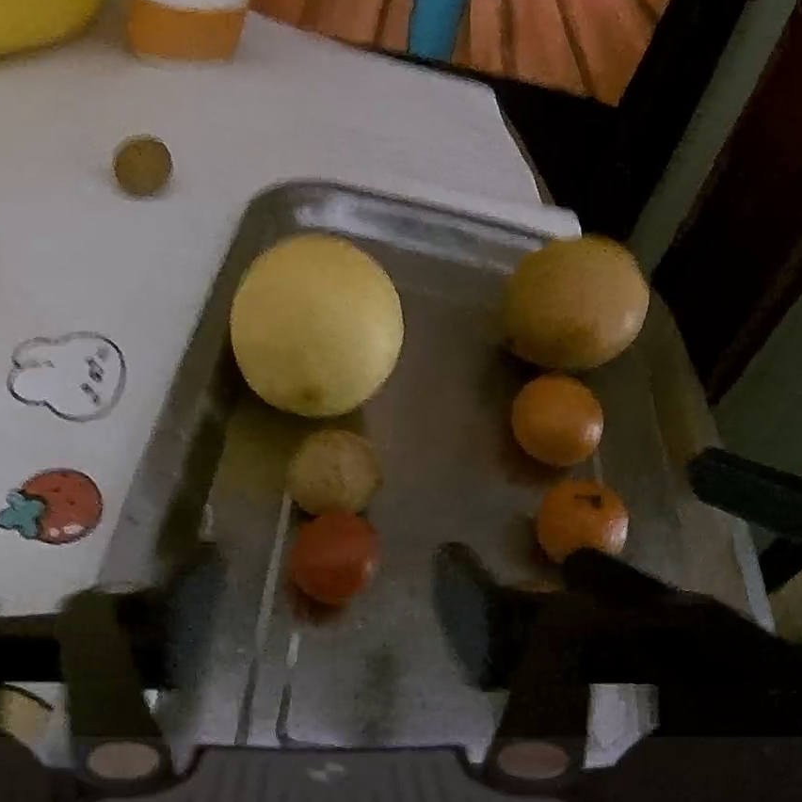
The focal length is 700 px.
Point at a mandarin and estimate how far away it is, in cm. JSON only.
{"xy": [584, 519], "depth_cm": 20.2}
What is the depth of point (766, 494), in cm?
17.2
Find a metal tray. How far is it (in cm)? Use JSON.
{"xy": [443, 450], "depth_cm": 23.9}
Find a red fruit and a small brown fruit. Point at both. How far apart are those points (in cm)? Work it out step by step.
Red fruit: at (334, 554), depth ≈ 18.3 cm
Small brown fruit: at (337, 471), depth ≈ 19.8 cm
Difference across the image ≈ 2.1 cm
Depth difference = 19.8 - 18.3 = 1.5 cm
Straight-line distance = √(difference across the image² + depth difference²) = √(2.1² + 1.5²) = 2.6 cm
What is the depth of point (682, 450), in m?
0.253
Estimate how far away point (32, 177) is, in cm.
30.1
